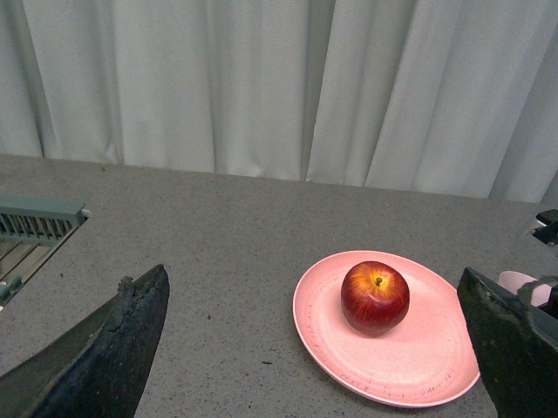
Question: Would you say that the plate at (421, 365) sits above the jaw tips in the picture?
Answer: No.

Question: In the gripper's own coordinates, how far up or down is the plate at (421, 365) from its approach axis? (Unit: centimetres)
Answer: The TCP, moving up or down in the end effector's frame to center on the plate at (421, 365), needs to go 27.5 centimetres down.

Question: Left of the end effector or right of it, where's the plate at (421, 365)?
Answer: Right.

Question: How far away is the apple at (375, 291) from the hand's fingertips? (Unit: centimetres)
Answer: The fingertips are 31.2 centimetres from the apple at (375, 291).

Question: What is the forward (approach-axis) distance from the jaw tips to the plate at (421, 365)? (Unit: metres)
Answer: 0.173 metres.

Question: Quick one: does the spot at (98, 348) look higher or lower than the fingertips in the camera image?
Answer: The spot at (98, 348) is lower in the camera image.

